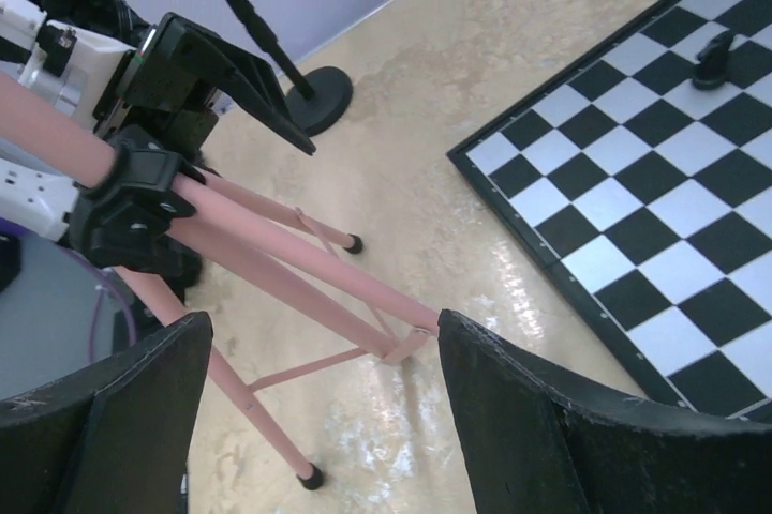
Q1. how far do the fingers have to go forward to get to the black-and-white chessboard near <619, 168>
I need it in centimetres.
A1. Roughly 22.5 cm.

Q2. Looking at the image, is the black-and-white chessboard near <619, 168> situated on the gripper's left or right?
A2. Right.

